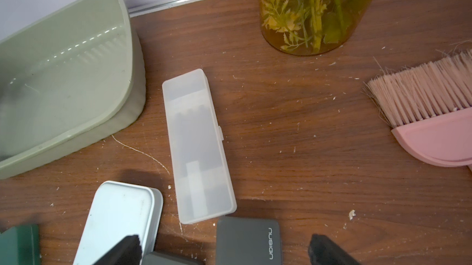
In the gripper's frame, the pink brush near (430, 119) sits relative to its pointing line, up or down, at 0.018 m up.
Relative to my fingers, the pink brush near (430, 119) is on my right.
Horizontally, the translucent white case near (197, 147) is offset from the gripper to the left.
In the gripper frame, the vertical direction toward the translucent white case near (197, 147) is down.
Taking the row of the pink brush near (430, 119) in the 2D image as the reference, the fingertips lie below it.
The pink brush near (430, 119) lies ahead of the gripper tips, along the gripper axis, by 0.132 m.
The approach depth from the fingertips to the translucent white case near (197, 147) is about 0.154 m.
